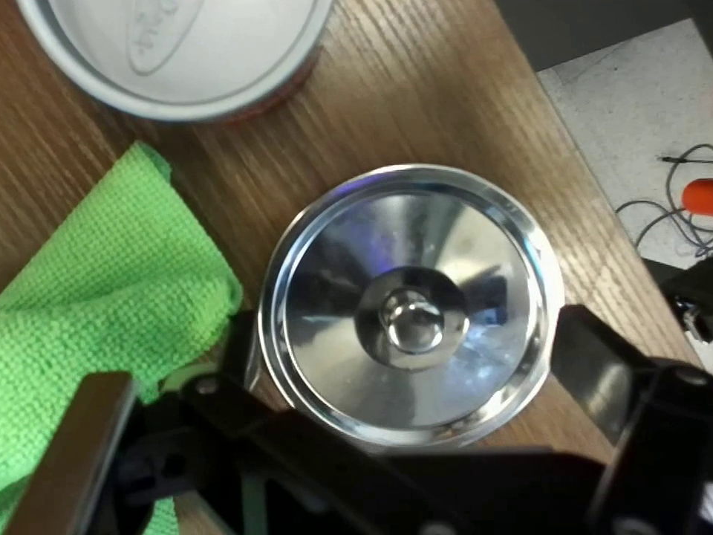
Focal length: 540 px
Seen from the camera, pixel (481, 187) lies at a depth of 17.1 centimeters.
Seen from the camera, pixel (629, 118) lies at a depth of 93.2 centimeters.
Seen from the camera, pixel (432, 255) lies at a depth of 17.1 centimeters.
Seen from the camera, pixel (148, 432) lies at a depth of 10.1 centimeters.
